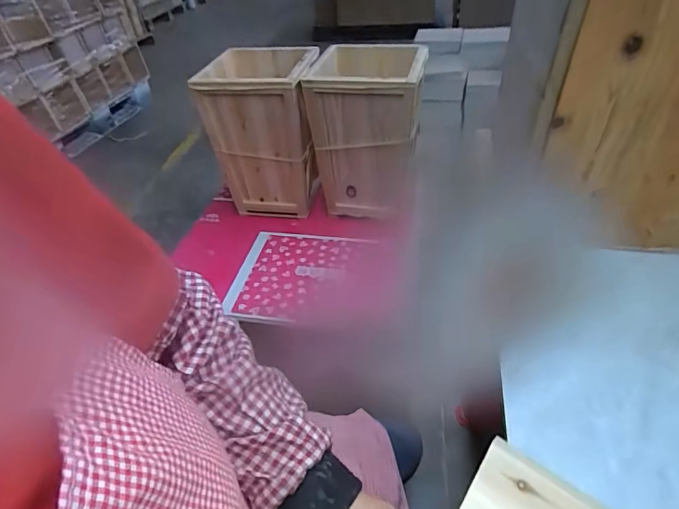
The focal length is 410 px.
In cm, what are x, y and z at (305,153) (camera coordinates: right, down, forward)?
(-8.9, -26.4, 107.1)

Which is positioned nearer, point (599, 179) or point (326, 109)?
point (599, 179)

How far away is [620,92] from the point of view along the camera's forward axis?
456 mm

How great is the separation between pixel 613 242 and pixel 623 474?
1.067ft

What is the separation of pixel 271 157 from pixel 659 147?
0.77m

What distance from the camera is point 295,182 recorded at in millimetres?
1056

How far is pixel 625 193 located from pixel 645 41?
0.19 metres

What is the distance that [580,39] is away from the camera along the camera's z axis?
0.43 metres

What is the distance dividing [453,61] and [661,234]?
1337mm

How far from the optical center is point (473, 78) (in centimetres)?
168.0

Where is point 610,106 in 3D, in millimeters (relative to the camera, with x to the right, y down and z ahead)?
(309, -169, 468)

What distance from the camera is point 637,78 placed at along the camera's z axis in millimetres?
445

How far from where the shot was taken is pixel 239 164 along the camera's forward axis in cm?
104.0

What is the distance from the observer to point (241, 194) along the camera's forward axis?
112.6cm

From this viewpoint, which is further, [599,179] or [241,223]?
[241,223]

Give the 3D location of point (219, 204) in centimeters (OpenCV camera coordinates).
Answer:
(-36.1, -14.9, 122.7)

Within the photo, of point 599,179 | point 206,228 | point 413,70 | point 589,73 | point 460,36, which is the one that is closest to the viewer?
point 589,73

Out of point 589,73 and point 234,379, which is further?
point 589,73

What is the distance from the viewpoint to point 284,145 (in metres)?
1.07

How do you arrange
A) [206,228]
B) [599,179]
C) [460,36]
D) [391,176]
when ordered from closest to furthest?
[599,179]
[391,176]
[206,228]
[460,36]

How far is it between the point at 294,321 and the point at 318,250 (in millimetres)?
222

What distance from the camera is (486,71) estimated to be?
5.478 ft

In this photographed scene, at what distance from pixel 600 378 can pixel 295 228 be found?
0.86m
